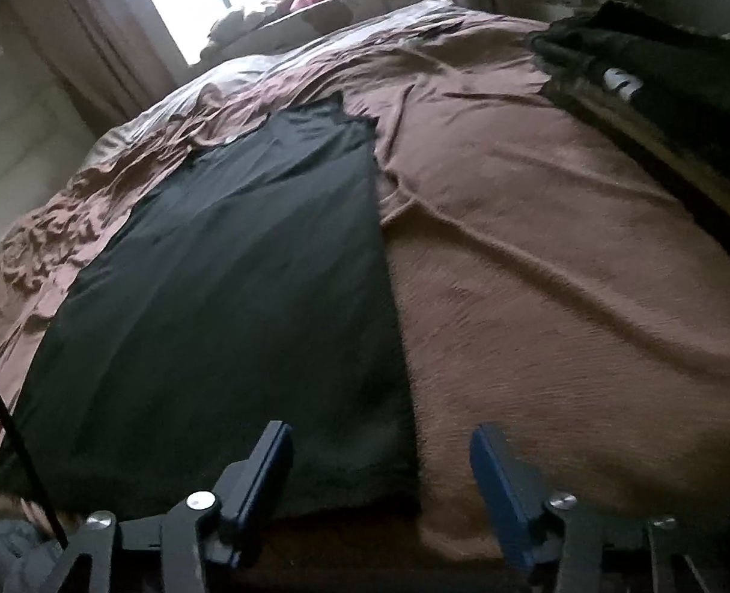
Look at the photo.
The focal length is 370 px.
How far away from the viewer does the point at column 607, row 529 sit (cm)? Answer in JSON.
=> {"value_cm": 6.3}
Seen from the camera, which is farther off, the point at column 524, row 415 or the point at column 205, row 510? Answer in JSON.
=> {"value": "point at column 524, row 415"}
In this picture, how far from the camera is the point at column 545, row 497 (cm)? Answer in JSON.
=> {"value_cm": 7.3}
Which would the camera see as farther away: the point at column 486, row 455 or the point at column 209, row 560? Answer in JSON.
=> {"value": "point at column 486, row 455"}
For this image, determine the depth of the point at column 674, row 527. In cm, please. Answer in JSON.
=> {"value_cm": 5.5}
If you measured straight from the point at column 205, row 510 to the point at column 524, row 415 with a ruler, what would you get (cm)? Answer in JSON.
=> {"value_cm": 14.3}
